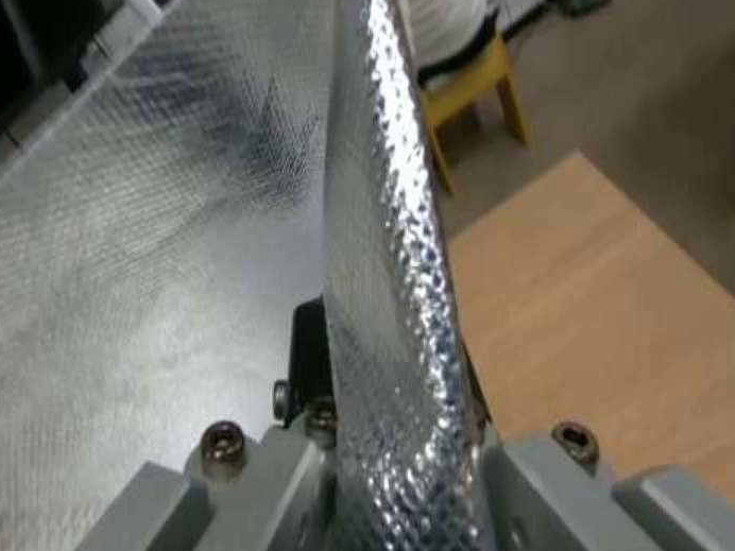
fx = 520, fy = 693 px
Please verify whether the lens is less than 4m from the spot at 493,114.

yes

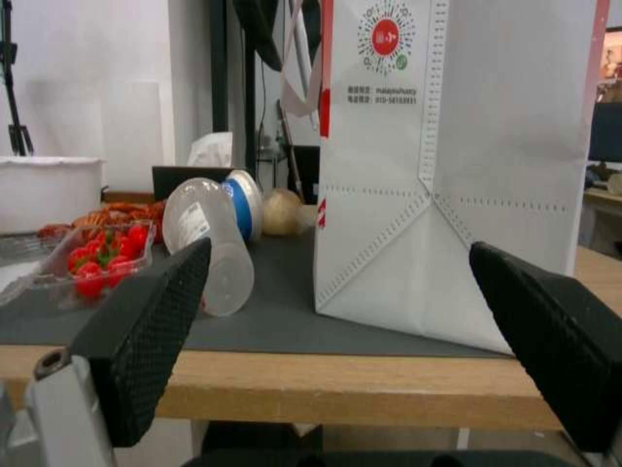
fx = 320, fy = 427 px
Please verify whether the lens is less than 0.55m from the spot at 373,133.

yes

